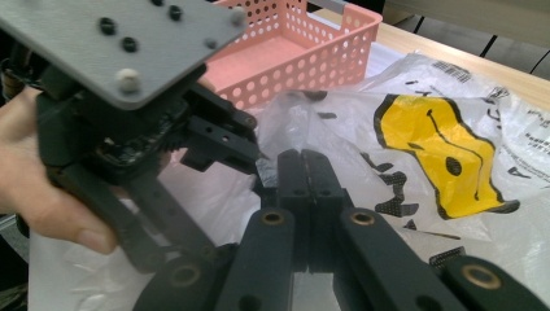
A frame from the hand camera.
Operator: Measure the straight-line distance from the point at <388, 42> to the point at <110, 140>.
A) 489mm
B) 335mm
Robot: A
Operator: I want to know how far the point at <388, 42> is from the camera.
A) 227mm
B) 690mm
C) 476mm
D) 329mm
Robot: C
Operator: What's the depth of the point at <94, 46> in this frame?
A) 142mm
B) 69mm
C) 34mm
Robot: B
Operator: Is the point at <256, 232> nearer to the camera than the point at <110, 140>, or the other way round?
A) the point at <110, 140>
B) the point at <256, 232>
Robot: B
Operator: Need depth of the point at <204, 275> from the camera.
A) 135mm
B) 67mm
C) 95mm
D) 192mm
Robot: B
